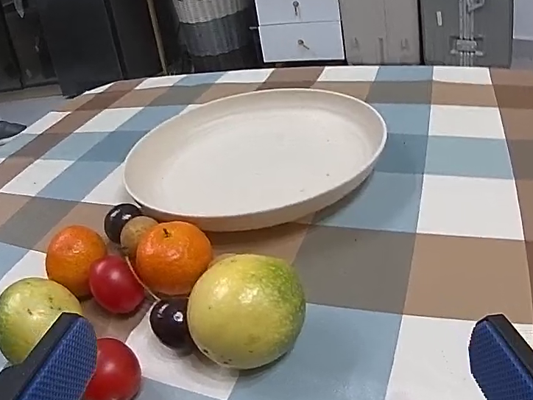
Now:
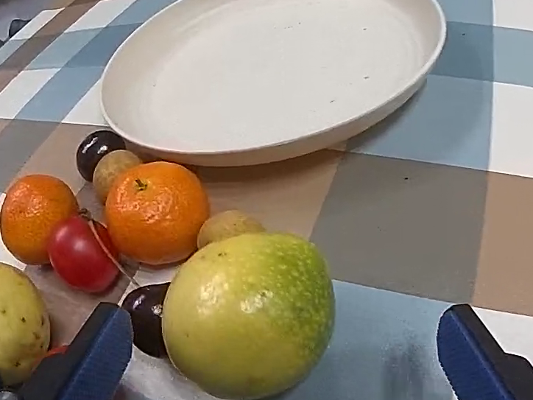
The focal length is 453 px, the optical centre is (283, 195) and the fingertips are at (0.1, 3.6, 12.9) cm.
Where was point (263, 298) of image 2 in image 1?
[259, 283]
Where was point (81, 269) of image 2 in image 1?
[115, 294]
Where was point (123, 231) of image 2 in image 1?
[152, 264]
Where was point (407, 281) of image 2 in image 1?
[357, 301]
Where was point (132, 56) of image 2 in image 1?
[150, 150]
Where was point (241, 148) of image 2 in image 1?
[237, 214]
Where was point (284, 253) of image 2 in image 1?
[273, 262]
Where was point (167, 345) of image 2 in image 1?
[192, 322]
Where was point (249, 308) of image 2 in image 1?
[249, 291]
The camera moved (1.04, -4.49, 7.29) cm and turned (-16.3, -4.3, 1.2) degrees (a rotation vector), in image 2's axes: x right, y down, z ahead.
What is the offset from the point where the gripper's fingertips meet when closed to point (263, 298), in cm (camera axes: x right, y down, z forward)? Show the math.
Match in image 1: (259, 283)
Lens distortion: small
With the camera's turn undone = (259, 283) rotated by (16.3, 4.3, -1.2) degrees = (294, 153)
Disparity in y = 153 - 298 = -145 px
Pixels from centre = 153 - 195 = -42 px
Depth = (focal length × move down - pixels from centre × move ahead) / disparity = (453 × (-4.49) - (-42) × 7.29) / (-145) = (-2033.97 - (-306.18)) / (-145) = -1727.79 / (-145) = 11.9 cm
Right of the camera = (x - centre x) × depth / focal length = (263 - 283) × 11.9 / 453 = -0.5 cm
Down from the camera = (y - centre y) × depth / focal length = (298 - 195) × 11.9 / 453 = 2.7 cm
Offset = (right, down, depth) - fingertips = (-0.5, 2.7, 11.9) - (0.1, 3.6, 12.9) = (-0.6, -0.9, -1.0) cm
Between the fingers? maybe
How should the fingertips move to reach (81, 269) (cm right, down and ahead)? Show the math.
Match in image 1: (115, 294)
Lens distortion: significant, but it mostly cancels in the depth
With the camera's turn undone = (115, 294) rotated by (16.3, 4.3, -1.2) degrees = (157, 166)
Disparity in y = 166 - 269 = -103 px
Pixels from centre = 166 - 195 = -29 px
Depth = (focal length × move down - pixels from centre × move ahead) / disparity = (453 × (-4.49) - (-29) × 7.29) / (-103) = (-2033.97 - (-211.41)) / (-103) = -1822.56 / (-103) = 17.7 cm
Right of the camera ≈ -8.6 cm
Down from the camera ≈ 3.2 cm
Offset = (right, down, depth) - fingertips = (-8.6, 3.2, 17.7) - (0.1, 3.6, 12.9) = (-8.7, -0.4, 4.8) cm
Between the fingers? no
